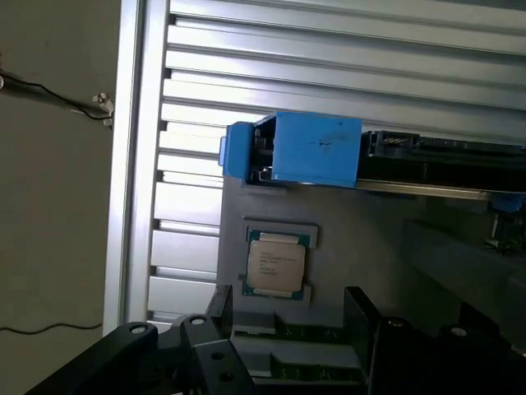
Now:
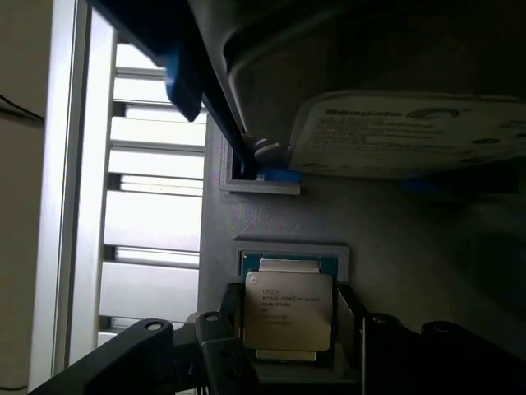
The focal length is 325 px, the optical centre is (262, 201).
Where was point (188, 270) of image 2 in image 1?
[211, 237]
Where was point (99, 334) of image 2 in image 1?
[151, 277]
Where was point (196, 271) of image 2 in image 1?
[217, 239]
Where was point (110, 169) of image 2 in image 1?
[158, 168]
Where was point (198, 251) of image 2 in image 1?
[218, 225]
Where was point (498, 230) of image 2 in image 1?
[414, 219]
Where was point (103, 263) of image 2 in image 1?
[153, 231]
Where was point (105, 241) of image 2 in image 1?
[154, 216]
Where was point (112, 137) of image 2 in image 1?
[160, 145]
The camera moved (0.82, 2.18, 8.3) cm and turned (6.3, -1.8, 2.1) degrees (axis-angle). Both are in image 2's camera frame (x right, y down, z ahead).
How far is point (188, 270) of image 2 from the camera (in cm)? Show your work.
In image 1: (211, 237)
Lens distortion: small
Corrected for the turn = (211, 237) rotated by (-6.3, 1.8, -2.1) degrees = (223, 275)
Shift in x = 223 - 188 = 35 px
Pixels from centre = 223 - 262 = -39 px
Depth = (focal length * move right - pixels from centre * move ahead) / shift = (325 * 0.82 - (-39) * 8.3) / 35 = (266.5 - (-323.7)) / 35 = 590.2 / 35 = 16.9 cm
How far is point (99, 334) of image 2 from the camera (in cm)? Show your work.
In image 1: (151, 277)
Lens distortion: small
Corrected for the turn = (151, 277) rotated by (-6.3, 1.8, -2.1) degrees = (162, 319)
Shift in x = 162 - 99 = 63 px
Pixels from centre = 162 - 262 = -100 px
Depth = (focal length * move right - pixels from centre * move ahead) / shift = (325 * 0.82 - (-100) * 8.3) / 63 = (266.5 - (-830)) / 63 = 1096.5 / 63 = 17.4 cm
